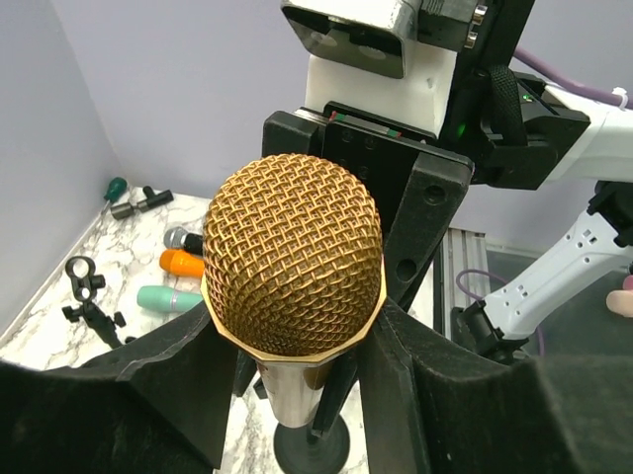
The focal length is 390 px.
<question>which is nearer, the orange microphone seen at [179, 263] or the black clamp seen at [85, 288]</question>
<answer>Closer: the black clamp</answer>
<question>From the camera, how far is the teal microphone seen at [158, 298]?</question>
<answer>Depth: 66.2 centimeters.</answer>
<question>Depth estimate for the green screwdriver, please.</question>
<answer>85.6 centimeters.</answer>
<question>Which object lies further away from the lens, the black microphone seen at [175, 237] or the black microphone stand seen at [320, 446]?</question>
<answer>The black microphone is farther.</answer>
